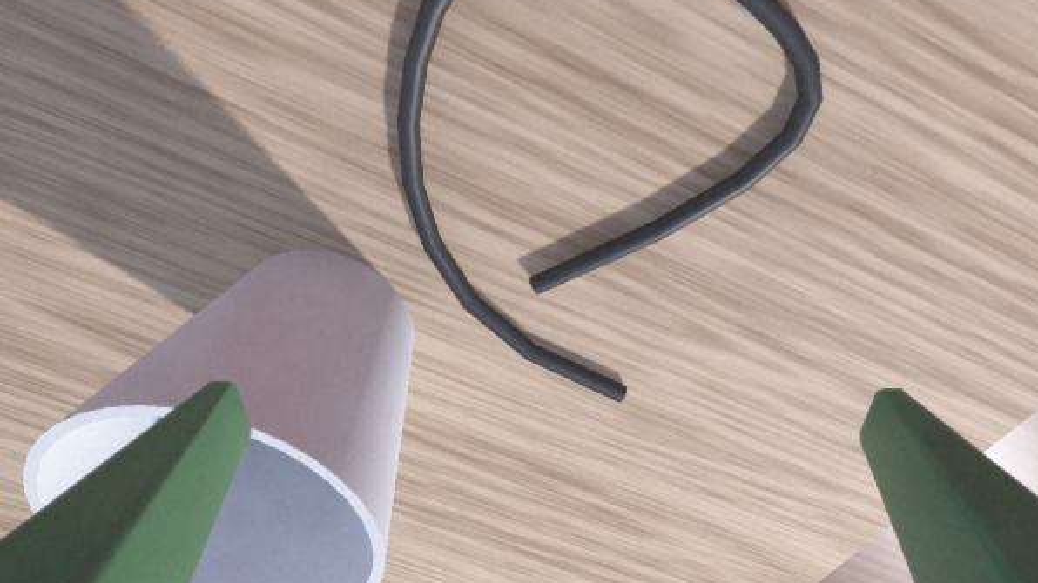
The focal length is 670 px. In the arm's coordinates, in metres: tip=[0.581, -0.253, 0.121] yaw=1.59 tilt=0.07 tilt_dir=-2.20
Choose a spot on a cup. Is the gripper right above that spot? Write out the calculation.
Cup: at (302, 399)
Spot straight below the gripper: (576, 168)
Error right in the image ≈ -0.062 m
Error up in the image ≈ -0.029 m
Image right, in the arm's axes = (cos(yaw), sin(yaw)) = (cos(1.59), sin(1.59)) = (-0.019, 1.000)
Image up, in the arm's axes = (-sin(yaw), cos(yaw)) = (-1.000, -0.019)
Move = error right · image right + error up · image up = -0.062 · (-0.019, 1.000) + (-0.029) · (-1.000, -0.019) = (0.030, -0.061) m
Goal = tip + move = (0.581, -0.253) + (0.030, -0.061) = (0.611, -0.314) m
Distance to move = √(0.030² + (-0.061)²) = 0.068 m
Lined up (within 0.02 m)? 0.068 ≥ 0.02, so no
